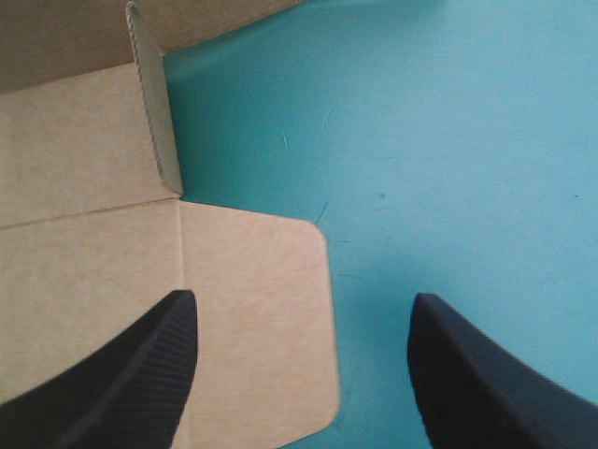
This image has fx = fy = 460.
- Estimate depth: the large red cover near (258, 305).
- Not visible.
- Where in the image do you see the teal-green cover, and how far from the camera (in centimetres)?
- (448, 140), 29.0 cm
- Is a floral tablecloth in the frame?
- No.
